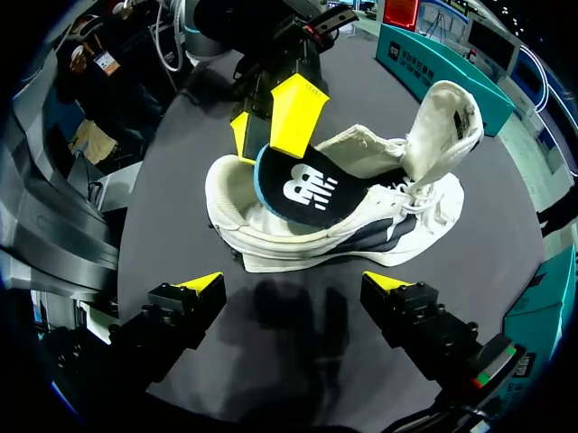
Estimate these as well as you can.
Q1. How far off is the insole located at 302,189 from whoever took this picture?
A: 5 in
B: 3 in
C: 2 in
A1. A

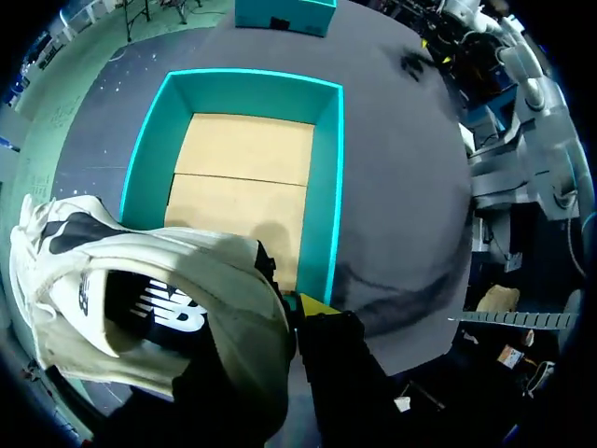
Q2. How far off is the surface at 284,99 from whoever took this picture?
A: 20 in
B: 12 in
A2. B

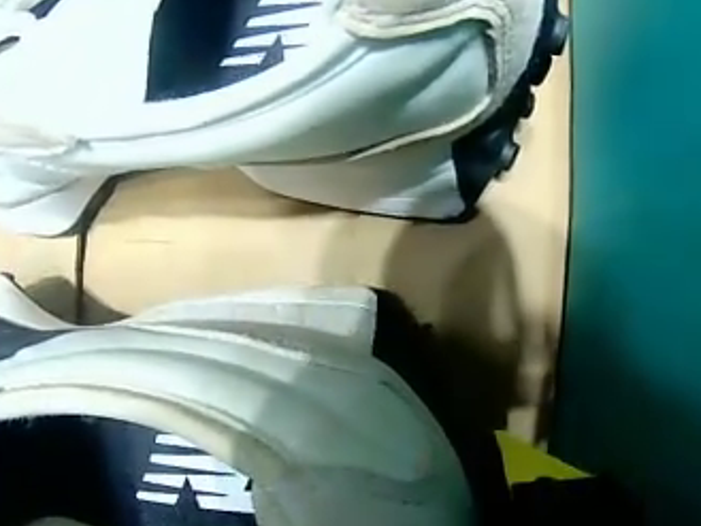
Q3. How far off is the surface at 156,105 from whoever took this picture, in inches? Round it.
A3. 3 in.

